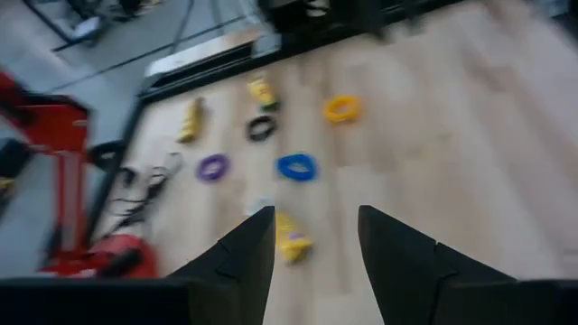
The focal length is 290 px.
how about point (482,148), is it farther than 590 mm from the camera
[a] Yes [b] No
b
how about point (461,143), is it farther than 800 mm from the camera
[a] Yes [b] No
b
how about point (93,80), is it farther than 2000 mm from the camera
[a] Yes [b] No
a
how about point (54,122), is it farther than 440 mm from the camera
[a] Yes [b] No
b
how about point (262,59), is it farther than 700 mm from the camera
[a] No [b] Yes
a
